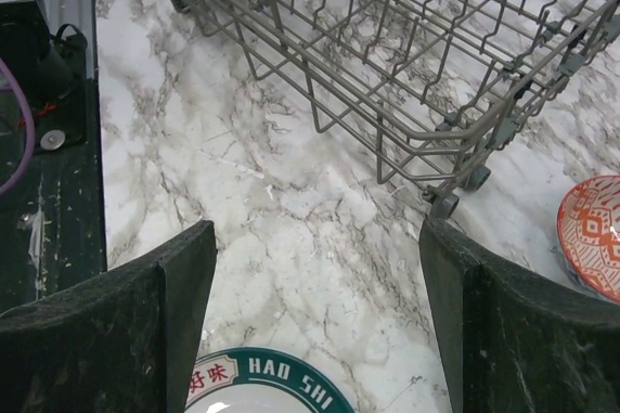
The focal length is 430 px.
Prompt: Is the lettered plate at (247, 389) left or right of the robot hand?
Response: Left

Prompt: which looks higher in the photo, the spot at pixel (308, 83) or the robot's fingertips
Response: The spot at pixel (308, 83)

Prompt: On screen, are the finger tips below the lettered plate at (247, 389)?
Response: No

